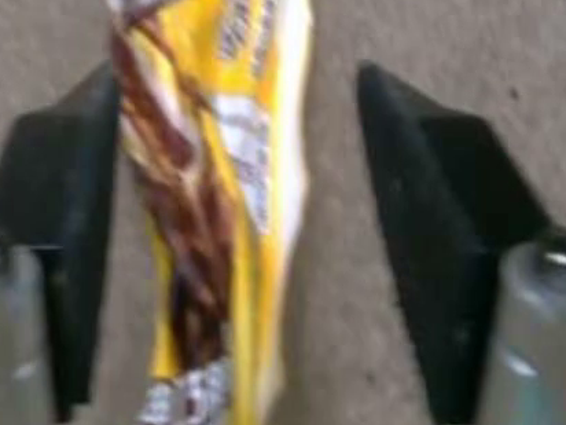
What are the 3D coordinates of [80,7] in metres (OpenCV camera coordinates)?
(-0.076, -0.058, 0.244)

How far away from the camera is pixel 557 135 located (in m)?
0.256

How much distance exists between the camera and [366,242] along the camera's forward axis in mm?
243

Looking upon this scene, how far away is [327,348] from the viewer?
0.237 metres

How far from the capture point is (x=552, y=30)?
26.2 centimetres

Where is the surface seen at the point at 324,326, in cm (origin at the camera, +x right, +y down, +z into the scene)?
(1.4, 2.8, 23.7)

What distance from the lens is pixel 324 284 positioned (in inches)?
9.43

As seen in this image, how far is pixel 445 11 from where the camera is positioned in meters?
0.259

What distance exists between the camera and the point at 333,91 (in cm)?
24.9

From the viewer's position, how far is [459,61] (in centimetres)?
25.6

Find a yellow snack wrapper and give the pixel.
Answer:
(206, 169)
